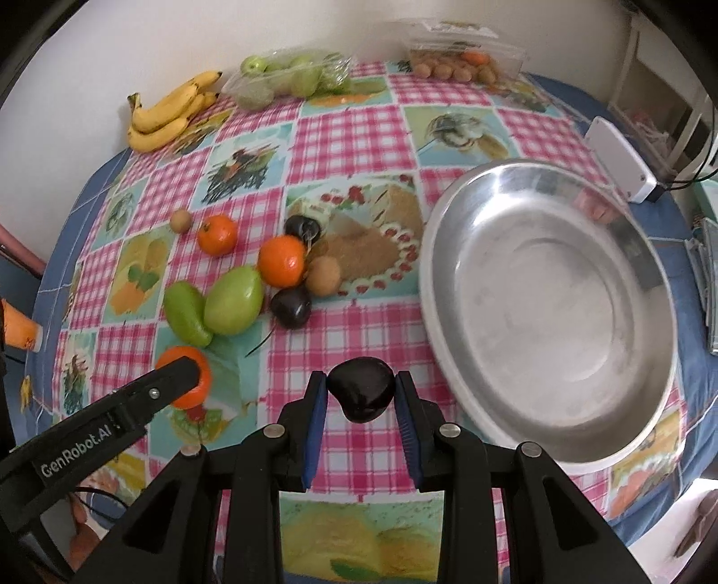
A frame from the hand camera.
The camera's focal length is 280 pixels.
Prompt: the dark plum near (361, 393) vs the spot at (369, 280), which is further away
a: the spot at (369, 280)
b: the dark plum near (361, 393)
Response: a: the spot at (369, 280)

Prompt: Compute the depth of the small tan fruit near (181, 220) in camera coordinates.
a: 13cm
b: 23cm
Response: b: 23cm

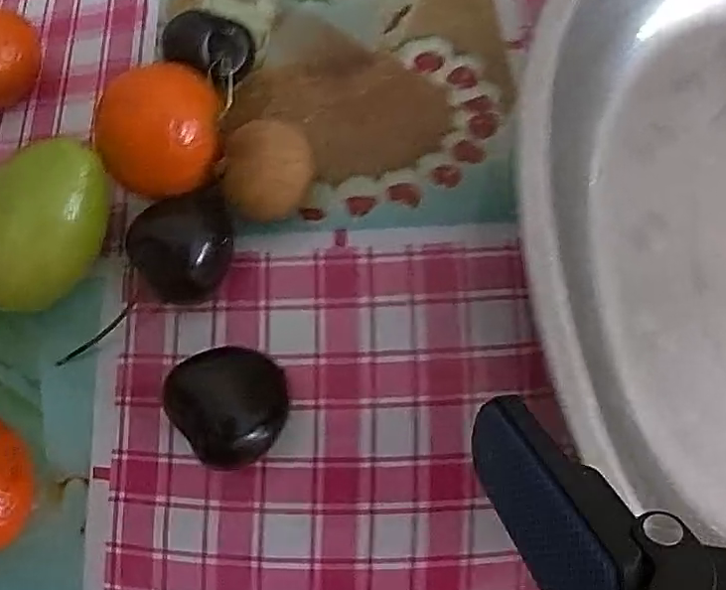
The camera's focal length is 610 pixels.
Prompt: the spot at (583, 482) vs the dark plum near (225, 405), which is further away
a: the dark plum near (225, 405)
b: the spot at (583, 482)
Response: a: the dark plum near (225, 405)

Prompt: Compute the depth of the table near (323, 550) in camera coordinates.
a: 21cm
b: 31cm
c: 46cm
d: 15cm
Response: d: 15cm

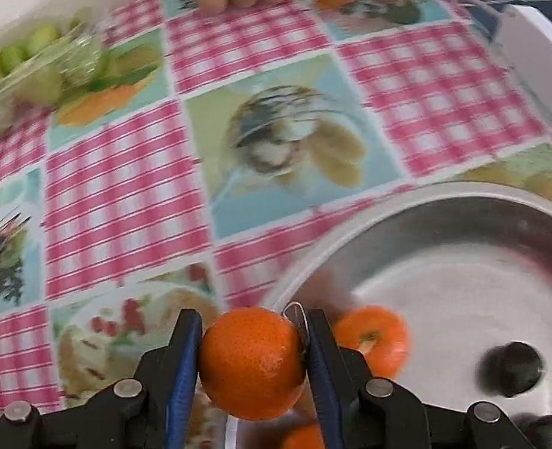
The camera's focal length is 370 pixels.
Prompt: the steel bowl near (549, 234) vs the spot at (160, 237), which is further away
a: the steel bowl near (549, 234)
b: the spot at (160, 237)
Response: b: the spot at (160, 237)

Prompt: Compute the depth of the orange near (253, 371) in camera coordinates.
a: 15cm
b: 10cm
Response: b: 10cm

